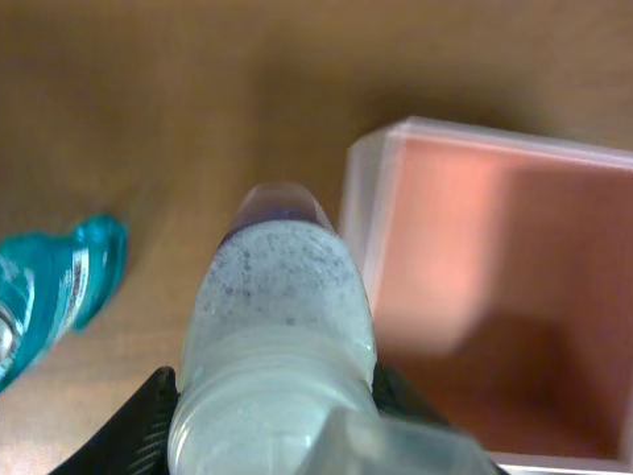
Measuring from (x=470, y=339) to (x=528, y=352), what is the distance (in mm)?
52

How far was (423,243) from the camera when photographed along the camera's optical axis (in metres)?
0.34

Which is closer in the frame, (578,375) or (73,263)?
(73,263)

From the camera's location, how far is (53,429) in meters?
0.31

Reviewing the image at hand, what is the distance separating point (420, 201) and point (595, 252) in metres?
0.14

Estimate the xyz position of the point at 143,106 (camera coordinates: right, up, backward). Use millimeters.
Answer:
(-124, 94, -297)

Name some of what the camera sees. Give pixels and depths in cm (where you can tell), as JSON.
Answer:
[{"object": "clear bottle", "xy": [280, 317]}, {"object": "container", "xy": [365, 210], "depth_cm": 28.1}]

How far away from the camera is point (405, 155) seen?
1.074 ft

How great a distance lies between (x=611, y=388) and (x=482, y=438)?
0.10 m

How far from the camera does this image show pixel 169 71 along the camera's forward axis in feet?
0.97

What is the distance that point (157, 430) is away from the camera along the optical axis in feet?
0.24

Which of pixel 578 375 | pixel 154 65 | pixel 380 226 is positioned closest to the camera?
pixel 380 226

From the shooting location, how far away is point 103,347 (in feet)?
1.03

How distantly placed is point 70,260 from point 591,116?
1.252 ft

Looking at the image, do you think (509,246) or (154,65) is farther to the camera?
(509,246)

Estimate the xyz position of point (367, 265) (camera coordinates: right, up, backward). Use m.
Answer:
(0.030, -0.017, -0.263)

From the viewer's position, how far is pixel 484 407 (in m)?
0.34

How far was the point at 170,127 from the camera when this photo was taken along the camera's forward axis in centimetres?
30.2
